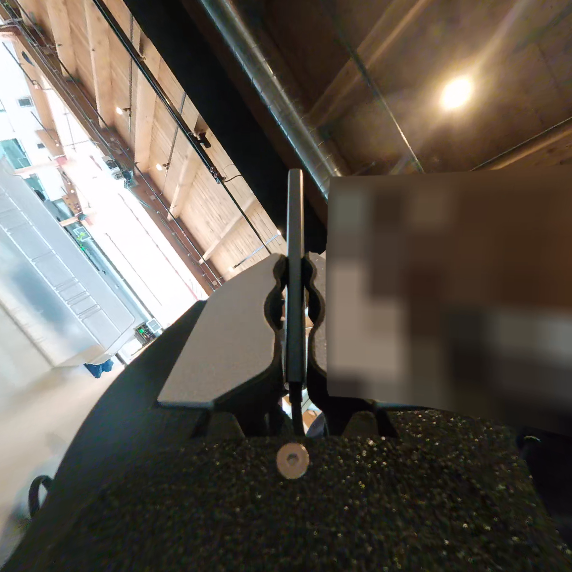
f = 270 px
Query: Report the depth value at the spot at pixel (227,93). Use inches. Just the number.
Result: 97.5
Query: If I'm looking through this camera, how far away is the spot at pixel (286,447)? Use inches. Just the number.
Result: 2.0
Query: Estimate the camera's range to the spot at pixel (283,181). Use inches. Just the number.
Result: 103.5
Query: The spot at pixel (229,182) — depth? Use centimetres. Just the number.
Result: 439.0
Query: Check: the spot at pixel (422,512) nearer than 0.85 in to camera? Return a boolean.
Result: False
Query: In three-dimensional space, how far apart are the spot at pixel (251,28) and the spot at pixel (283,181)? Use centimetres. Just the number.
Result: 114.7
